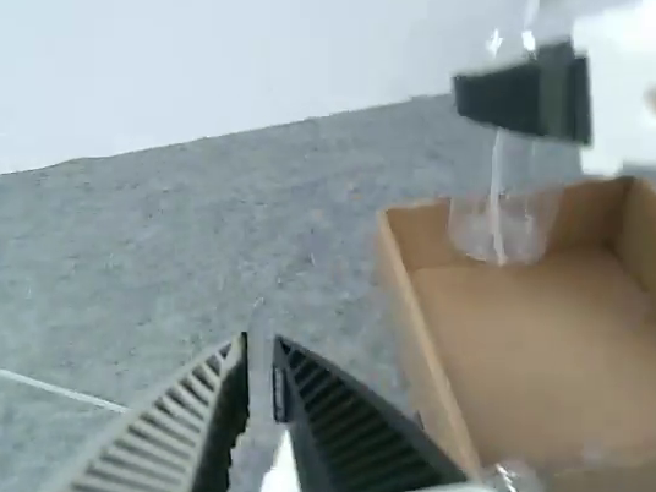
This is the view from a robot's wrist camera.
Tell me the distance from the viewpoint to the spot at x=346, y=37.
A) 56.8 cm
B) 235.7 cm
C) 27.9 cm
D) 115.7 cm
A
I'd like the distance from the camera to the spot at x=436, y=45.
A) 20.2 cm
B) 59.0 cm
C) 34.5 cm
B
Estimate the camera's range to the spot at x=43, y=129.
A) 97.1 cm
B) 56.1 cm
B
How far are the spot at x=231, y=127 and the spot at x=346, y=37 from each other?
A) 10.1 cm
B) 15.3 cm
B
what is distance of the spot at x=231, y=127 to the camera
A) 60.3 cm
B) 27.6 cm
A
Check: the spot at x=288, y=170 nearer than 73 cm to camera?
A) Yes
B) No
A
